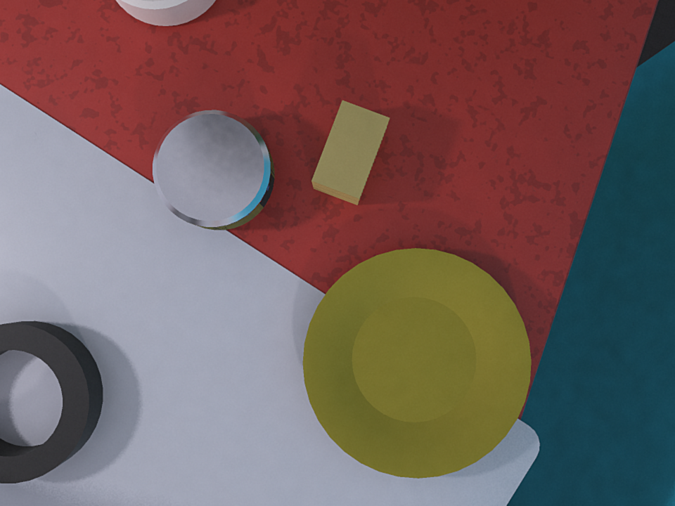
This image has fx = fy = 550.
Where along the depth axis is the block at (349, 152), counting from the camera? Tell me briefly.
The depth is 39.5 cm.
Where along the depth axis is the can at (213, 170), counting from the camera? Tell me briefly.
The depth is 39.4 cm.
Where along the depth axis is the plate at (417, 363), counting from the camera? Tell me briefly.
The depth is 42.0 cm.
Where along the depth axis is the surface at (386, 437), counting from the camera? Tell me briefly.
The depth is 41.1 cm.
